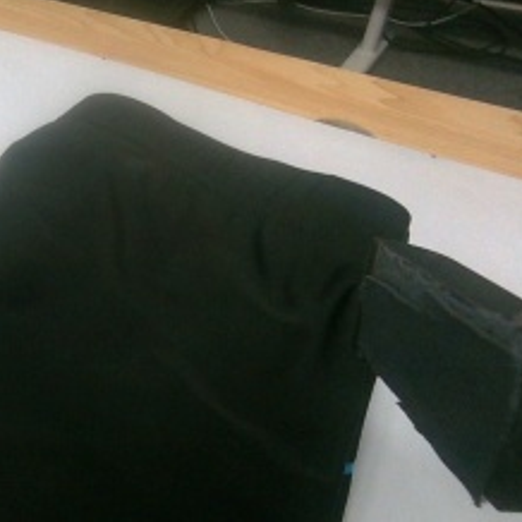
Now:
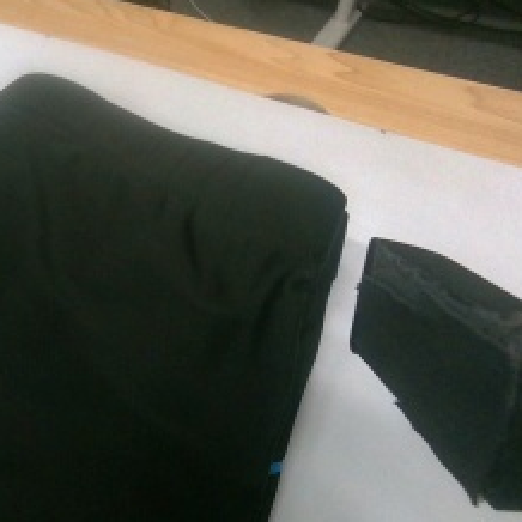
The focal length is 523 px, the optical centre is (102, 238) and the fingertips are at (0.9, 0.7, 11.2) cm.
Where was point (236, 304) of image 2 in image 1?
[306, 312]
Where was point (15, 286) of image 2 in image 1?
[92, 292]
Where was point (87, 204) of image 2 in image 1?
[158, 217]
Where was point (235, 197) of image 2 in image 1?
[303, 212]
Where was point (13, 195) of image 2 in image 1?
[88, 207]
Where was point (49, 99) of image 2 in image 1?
[119, 116]
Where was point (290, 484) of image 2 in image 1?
[364, 487]
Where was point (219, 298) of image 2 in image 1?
[288, 306]
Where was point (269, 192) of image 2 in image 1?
[335, 209]
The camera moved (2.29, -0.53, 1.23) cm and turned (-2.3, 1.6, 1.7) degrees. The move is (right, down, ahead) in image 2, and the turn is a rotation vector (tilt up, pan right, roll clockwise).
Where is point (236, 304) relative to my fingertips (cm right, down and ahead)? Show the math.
In image 1: (306, 312)
Lens distortion: small
With the camera's turn undone = (306, 312) rotated by (2.3, -1.6, -1.7) degrees = (290, 284)
Shift in x = 290 − 236 = 54 px
Pixels from centre = 290 − 102 = 188 px
Depth = (focal length × move right − pixels from centre × move ahead) / shift = (523 × 2.29 − 188 × 1.23) / 54 = (1197.67 − 231.24) / 54 = 966.43 / 54 = 17.9 cm
Right of the camera = (x − centre x) × depth / focal length = (236 − 102) × 17.9 / 523 = 4.6 cm
Down from the camera = (y − centre y) × depth / focal length = (304 − 238) × 17.9 / 523 = 2.3 cm
From the fingertips = (right, down, depth) − fingertips = (4.6, 2.3, 17.9) − (0.9, 0.7, 11.2) = (3.7, 1.6, 6.7) cm
Between the fingers? no
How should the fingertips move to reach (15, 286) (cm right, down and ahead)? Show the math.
In image 1: (92, 292)
Lens distortion: small
With the camera's turn undone = (92, 292) rotated by (2.3, -1.6, -1.7) degrees = (79, 271)
Shift in x = 79 − 15 = 64 px
Pixels from centre = 79 − 102 = -23 px
Depth = (focal length × move right − pixels from centre × move ahead) / shift = (523 × 2.29 − (-23) × 1.23) / 64 = (1197.67 − (-28.29)) / 64 = 1225.96 / 64 = 19.2 cm
Right of the camera = (x − centre x) × depth / focal length = (15 − 102) × 19.2 / 523 = -3.2 cm
Down from the camera = (y − centre y) × depth / focal length = (286 − 238) × 19.2 / 523 = 1.8 cm
From the fingertips = (right, down, depth) − fingertips = (-3.2, 1.8, 19.2) − (0.9, 0.7, 11.2) = (-4.1, 1.1, 8.0) cm
Between the fingers? no
